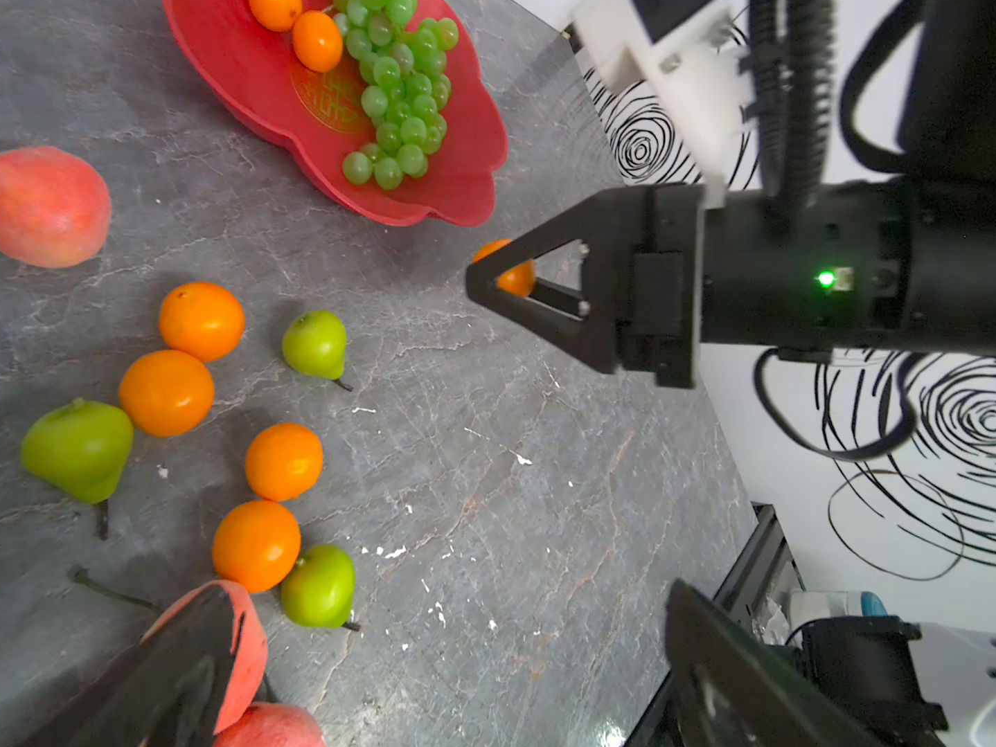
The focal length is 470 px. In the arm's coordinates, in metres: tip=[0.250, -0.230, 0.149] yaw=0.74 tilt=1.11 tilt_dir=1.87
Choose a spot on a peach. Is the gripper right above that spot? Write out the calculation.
Peach: pixel (37, 196)
Where the gripper would land: (216, 604)
Gap right in the picture ≈ -0.097 m
Gap up in the picture ≈ 0.118 m
Picture right, in the arm's axes = (cos(yaw), sin(yaw)) = (cos(0.74), sin(0.74)) = (0.738, 0.674)
Picture up, in the arm's axes = (-sin(yaw), cos(yaw)) = (-0.674, 0.738)
Move = gap right × picture right + gap up × picture up = -0.097 × (0.738, 0.674) + 0.118 × (-0.674, 0.738) = (-0.151, 0.022) m
Goal = tip + move = (0.250, -0.230) + (-0.151, 0.022) = (0.099, -0.208) m
Distance to move = √((-0.151)² + 0.022²) = 0.153 m
Lined up (within 0.02 m)? 0.153 ≥ 0.02, so no
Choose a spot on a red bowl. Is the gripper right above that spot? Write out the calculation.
Red bowl: pixel (300, 106)
Where the gripper would land: (216, 604)
Gap right in the picture ≈ -0.008 m, after correcting for the viewing angle (in raw pixels, the point is right of the landing spot)
Gap up in the picture ≈ 0.270 m
Picture right, in the arm's axes = (cos(yaw), sin(yaw)) = (cos(0.74), sin(0.74)) = (0.738, 0.674)
Picture up, in the arm's axes = (-sin(yaw), cos(yaw)) = (-0.674, 0.738)
Move = gap right × picture right + gap up × picture up = -0.008 × (0.738, 0.674) + 0.270 × (-0.674, 0.738) = (-0.188, 0.194) m
Goal = tip + move = (0.250, -0.230) + (-0.188, 0.194) = (0.062, -0.036) m
Distance to move = √((-0.188)² + 0.194²) = 0.270 m
Lined up (within 0.02 m)? 0.270 ≥ 0.02, so no
